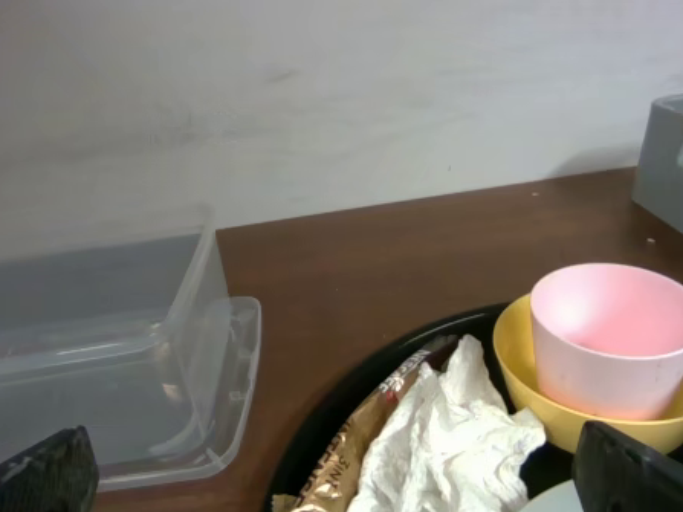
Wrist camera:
Question: Is a rightward sweep from the image centre the one that risks meeting the shallow black tray at pixel column 546, row 471?
Answer: Yes

Question: Would the shallow black tray at pixel column 546, row 471 get closer to the centre if the camera's view shifted left?
Answer: No

